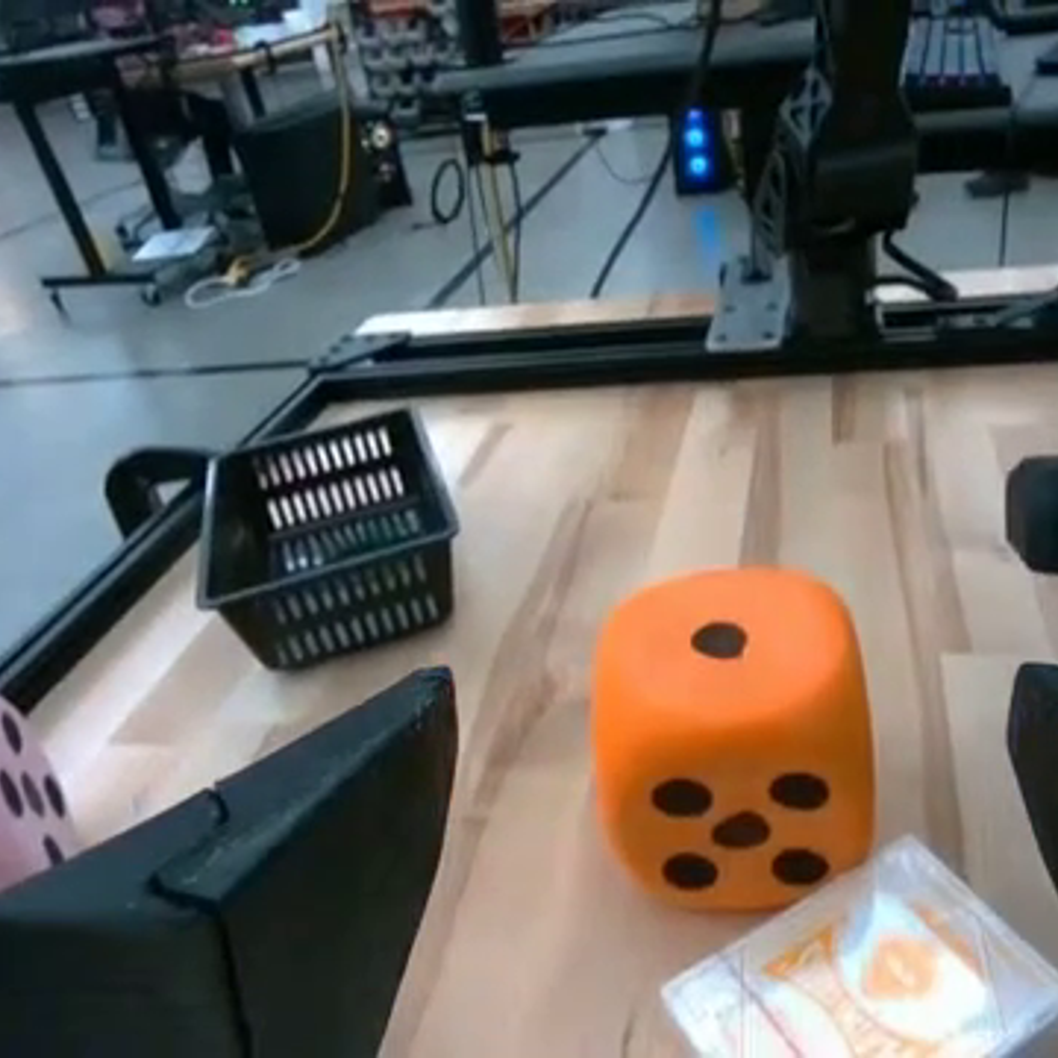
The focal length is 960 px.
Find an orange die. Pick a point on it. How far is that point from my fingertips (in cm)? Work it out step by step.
Where the fingertips would meet: pixel (741, 704), depth ≈ 11.0 cm
Orange die: pixel (733, 724), depth ≈ 26.0 cm
Forward = object depth − fingertip depth = 26.0 − 11.0 = 15.0 cm
Right of the fingertips ≈ 1.2 cm
Down from the fingertips ≈ 3.2 cm
Distance = √(forward² + right² + down²) = √(15.0² + 1.2² + 3.2²) = 15.4 cm
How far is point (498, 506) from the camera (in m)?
0.533
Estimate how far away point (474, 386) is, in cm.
67.1
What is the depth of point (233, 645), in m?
0.455
